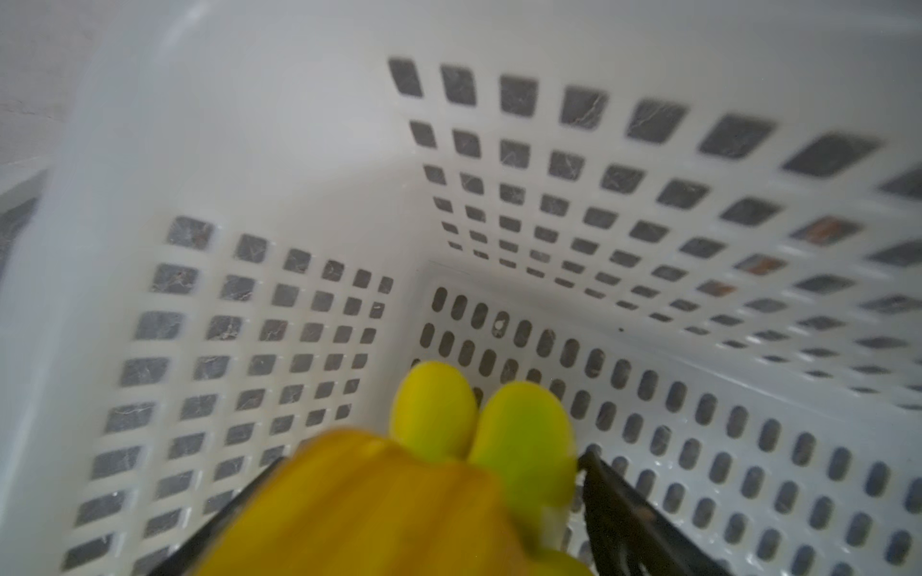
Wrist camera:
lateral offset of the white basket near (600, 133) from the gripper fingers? right: 2.5 cm
